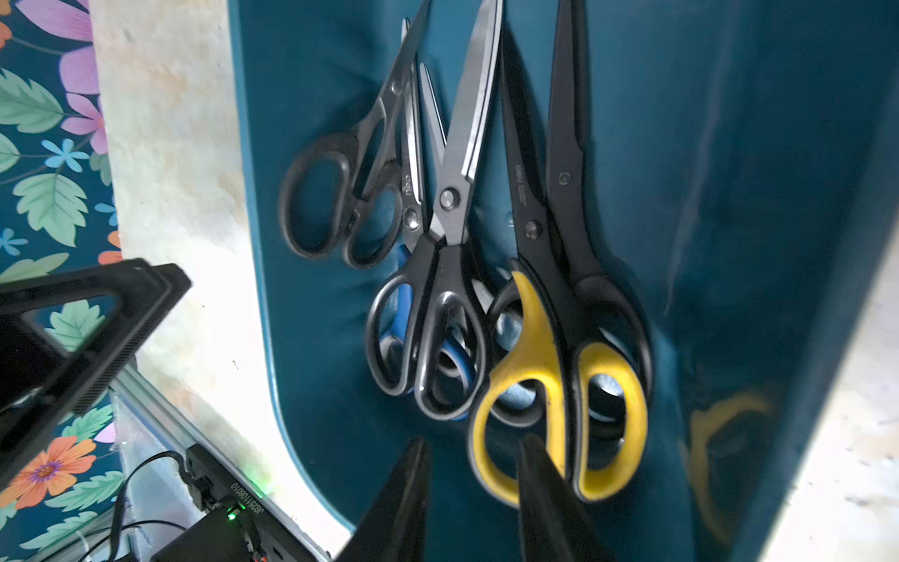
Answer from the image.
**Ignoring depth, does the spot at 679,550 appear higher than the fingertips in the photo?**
no

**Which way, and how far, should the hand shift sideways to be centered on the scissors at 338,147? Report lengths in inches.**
left by 1.9 inches

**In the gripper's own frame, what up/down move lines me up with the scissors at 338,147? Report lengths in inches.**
up by 2.9 inches

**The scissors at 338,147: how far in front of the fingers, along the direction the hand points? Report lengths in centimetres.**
6.9 centimetres

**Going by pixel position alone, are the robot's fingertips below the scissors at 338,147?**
yes

